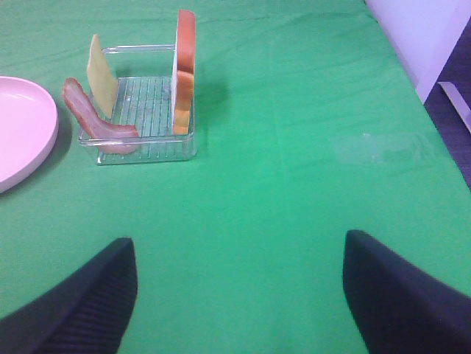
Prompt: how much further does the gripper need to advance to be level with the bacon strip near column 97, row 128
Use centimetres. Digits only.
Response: 34.0

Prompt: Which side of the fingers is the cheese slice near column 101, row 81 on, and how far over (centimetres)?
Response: left by 17.2

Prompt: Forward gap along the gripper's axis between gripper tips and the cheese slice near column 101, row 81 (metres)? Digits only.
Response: 0.410

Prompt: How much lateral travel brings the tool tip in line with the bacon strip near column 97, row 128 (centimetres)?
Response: left by 16.2

